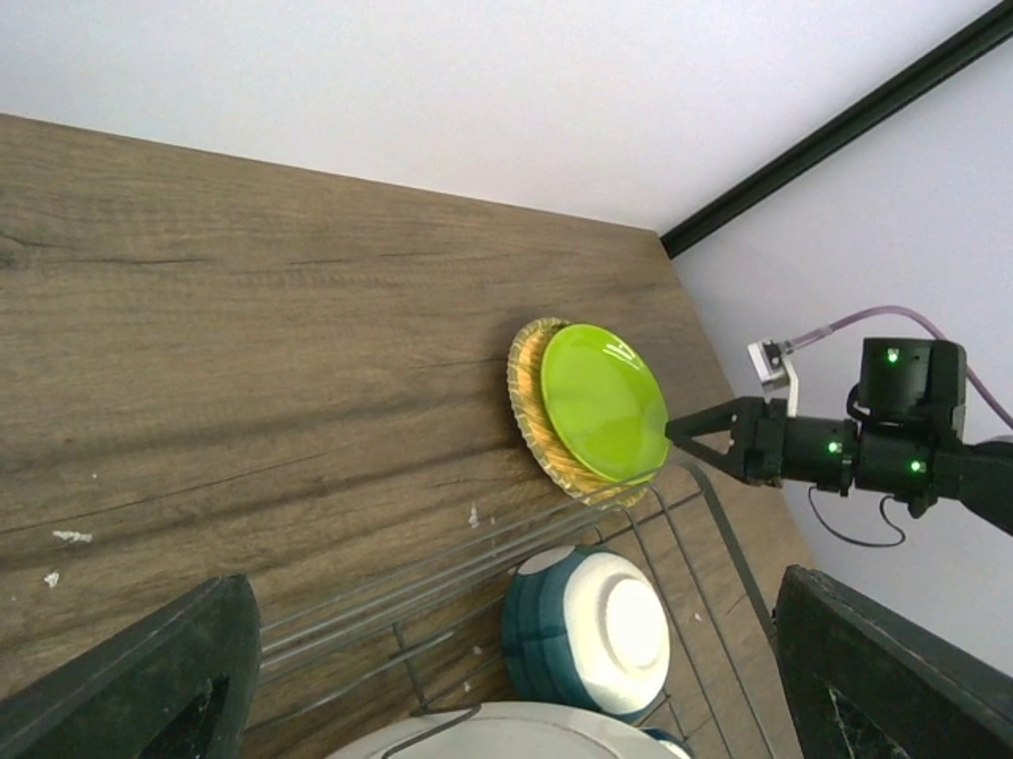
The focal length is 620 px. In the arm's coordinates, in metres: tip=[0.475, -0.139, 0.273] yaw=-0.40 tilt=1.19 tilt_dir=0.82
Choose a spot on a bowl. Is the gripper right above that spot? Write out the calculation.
Bowl: pixel (586, 625)
Spot straight below the gripper: (113, 744)
Error right in the image ≈ 0.207 m
Error up in the image ≈ 0.067 m
Image right, in the arm's axes = (cos(yaw), sin(yaw)) = (cos(-0.40), sin(-0.40)) = (0.921, -0.389)
Image up, in the arm's axes = (-sin(yaw), cos(yaw)) = (0.389, 0.921)
Move = error right × image right + error up × image up = 0.207 × (0.921, -0.389) + 0.067 × (0.389, 0.921) = (0.217, -0.019) m
Target = tip + move = (0.475, -0.139) + (0.217, -0.019) = (0.692, -0.158) m
Distance to move = √(0.217² + (-0.019)²) = 0.218 m
Lined up (within 0.02 m)? 0.218 ≥ 0.02, so no
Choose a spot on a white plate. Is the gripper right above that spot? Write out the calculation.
White plate: pixel (504, 731)
Spot straight below the gripper: (113, 744)
Error right in the image ≈ 0.143 m
Error up in the image ≈ 0.008 m
Image right, in the arm's axes = (cos(yaw), sin(yaw)) = (cos(-0.40), sin(-0.40)) = (0.921, -0.389)
Image up, in the arm's axes = (-sin(yaw), cos(yaw)) = (0.389, 0.921)
Move = error right × image right + error up × image up = 0.143 × (0.921, -0.389) + 0.008 × (0.389, 0.921) = (0.135, -0.048) m
Target = tip + move = (0.475, -0.139) + (0.135, -0.048) = (0.610, -0.187) m
Distance to move = √(0.135² + (-0.048)²) = 0.143 m
Lined up (within 0.02 m)? 0.143 ≥ 0.02, so no
